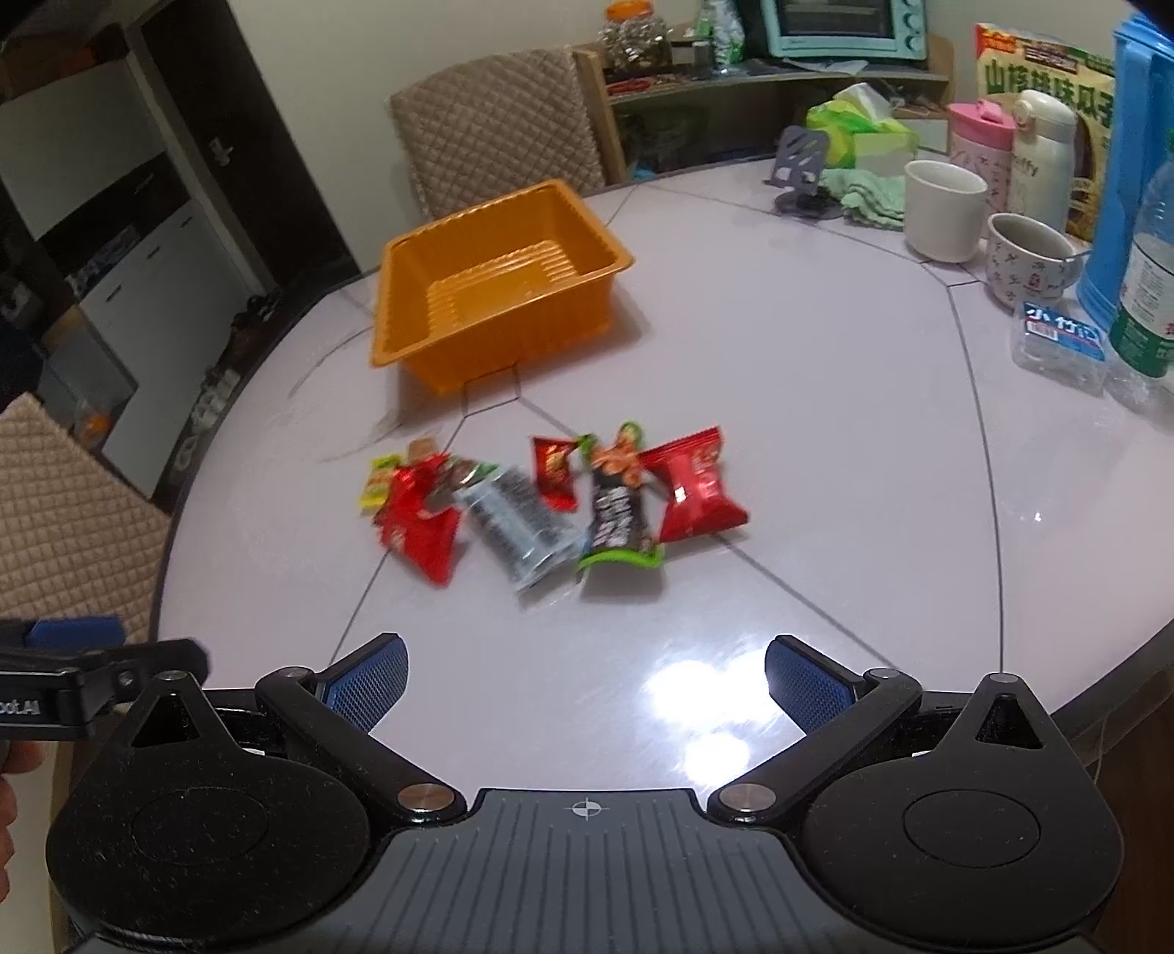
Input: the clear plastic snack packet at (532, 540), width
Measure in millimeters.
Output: approx. 41 millimeters
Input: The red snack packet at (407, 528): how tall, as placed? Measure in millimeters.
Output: approx. 36 millimeters
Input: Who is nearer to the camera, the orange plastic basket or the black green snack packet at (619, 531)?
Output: the black green snack packet
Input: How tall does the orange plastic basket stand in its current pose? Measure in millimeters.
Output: approx. 68 millimeters
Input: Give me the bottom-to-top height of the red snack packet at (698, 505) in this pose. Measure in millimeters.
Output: approx. 32 millimeters
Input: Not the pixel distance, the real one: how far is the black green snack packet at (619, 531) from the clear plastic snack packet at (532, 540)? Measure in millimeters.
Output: approx. 51 millimeters
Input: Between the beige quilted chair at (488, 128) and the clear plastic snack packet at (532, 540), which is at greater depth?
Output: the beige quilted chair
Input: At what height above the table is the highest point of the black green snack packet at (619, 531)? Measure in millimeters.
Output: approx. 32 millimeters
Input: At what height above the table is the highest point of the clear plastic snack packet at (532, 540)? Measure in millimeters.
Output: approx. 26 millimeters
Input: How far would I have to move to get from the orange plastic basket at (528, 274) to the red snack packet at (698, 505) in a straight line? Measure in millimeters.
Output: approx. 376 millimeters
